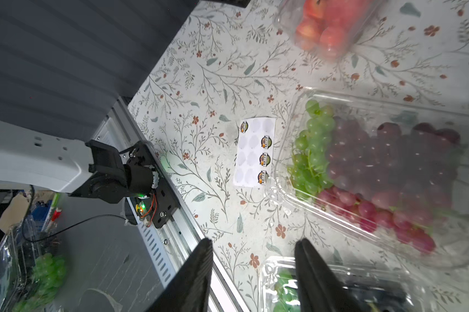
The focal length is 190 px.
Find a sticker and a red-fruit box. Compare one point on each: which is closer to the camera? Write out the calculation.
Sticker: pixel (265, 141), depth ≈ 33.2 cm
Red-fruit box: pixel (393, 169), depth ≈ 20.1 cm
Depths: 20.1 < 33.2
Closer to the camera: red-fruit box
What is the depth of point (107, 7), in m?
0.452
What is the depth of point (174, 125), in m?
0.442
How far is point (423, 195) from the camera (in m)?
0.192
